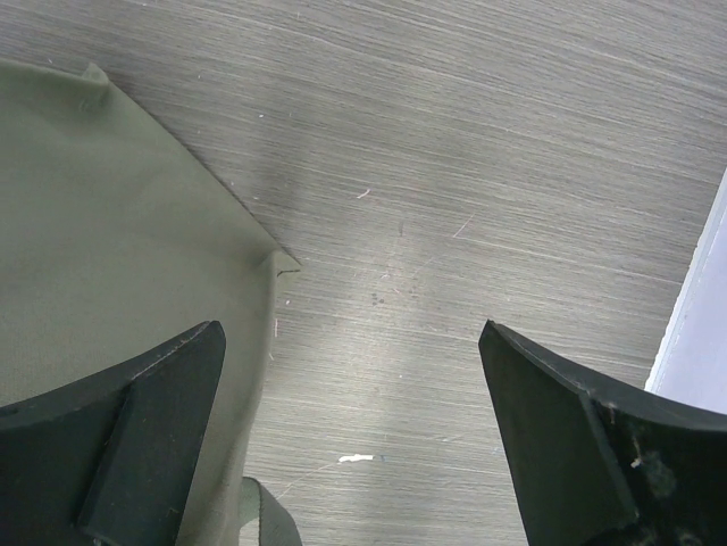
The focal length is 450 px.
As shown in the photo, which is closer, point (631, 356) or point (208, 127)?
point (208, 127)

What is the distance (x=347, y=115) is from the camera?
35.9 cm

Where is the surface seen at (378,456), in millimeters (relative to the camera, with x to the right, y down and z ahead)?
(21, 172, 429)

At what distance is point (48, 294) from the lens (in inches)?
14.07

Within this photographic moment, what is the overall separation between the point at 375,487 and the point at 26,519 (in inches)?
16.18

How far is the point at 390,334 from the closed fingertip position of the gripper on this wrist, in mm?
259

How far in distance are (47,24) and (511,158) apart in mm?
371

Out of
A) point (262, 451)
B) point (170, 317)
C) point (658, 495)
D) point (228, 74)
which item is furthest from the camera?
point (262, 451)

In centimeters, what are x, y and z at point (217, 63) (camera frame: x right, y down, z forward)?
(-10.7, -16.4, 33.8)

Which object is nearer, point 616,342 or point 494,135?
point 494,135

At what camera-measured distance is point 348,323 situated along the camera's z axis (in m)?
0.396

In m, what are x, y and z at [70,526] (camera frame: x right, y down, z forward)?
(-0.049, 0.042, 0.075)

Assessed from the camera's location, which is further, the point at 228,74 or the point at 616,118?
the point at 616,118

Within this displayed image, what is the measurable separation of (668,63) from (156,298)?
48.2cm

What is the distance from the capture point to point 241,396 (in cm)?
39.2

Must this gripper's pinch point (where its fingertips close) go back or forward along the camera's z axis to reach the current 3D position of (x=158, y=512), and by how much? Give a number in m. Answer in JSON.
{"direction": "back", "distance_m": 0.046}

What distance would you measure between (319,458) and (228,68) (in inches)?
13.65

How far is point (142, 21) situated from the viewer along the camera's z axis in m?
0.325

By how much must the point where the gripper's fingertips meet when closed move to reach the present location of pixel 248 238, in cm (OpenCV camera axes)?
(-8.7, -5.0, 21.6)

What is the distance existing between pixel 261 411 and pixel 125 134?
0.835 ft

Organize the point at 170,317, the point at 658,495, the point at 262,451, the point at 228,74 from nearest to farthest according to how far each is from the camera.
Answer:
1. the point at 658,495
2. the point at 228,74
3. the point at 170,317
4. the point at 262,451

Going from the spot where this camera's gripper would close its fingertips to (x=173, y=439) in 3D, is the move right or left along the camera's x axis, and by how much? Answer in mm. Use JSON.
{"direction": "left", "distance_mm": 44}

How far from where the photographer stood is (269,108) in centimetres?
35.0

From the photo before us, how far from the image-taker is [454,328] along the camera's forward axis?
1.349 ft

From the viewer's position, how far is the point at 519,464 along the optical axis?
0.379 feet

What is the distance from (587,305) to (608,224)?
7.8 centimetres

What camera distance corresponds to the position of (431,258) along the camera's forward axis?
394mm
